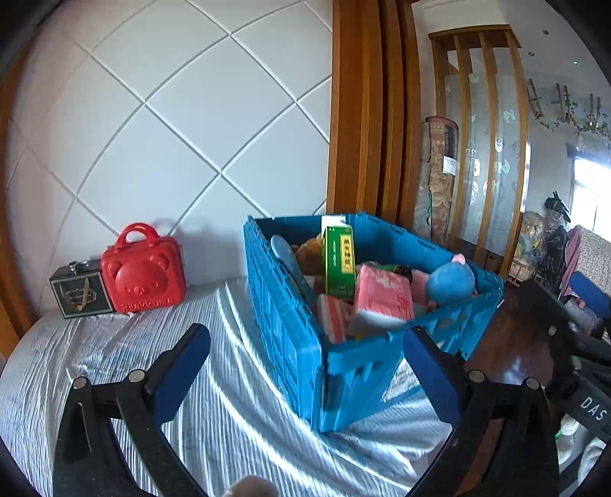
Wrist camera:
Does the camera see the white quilted wall panel at column 172, row 114 from a shorter distance than the blue plastic folding crate at column 305, row 366?
[A] Yes [B] No

B

Depth of the upright green cardboard box at column 338, row 260 from the viewer?
[A] 291 mm [B] 424 mm [C] 199 mm [D] 617 mm

B

Need the farther of the pink plastic-wrapped tissue pack at column 382, row 301 and the red bear-faced plastic case at column 143, row 274 from the camera.
[A] the red bear-faced plastic case [B] the pink plastic-wrapped tissue pack

A

Which one is farther, camera-wise: the spot at column 280, row 397 or the spot at column 143, row 246?
[A] the spot at column 143, row 246 [B] the spot at column 280, row 397

A

Compare the depth of the spot at column 491, row 259 and the spot at column 240, row 67; which is closer to the camera?
[A] the spot at column 491, row 259 [B] the spot at column 240, row 67

B

Depth to the spot at column 288, row 128, please.
[A] 836 mm [B] 432 mm

A

What's the distance from my viewpoint to the spot at column 371, row 385?
[A] 81 mm [B] 584 mm [C] 157 mm [D] 303 mm

D

What is the distance between the camera and the spot at column 138, row 327?
[A] 352 mm [B] 605 mm [C] 1040 mm

B

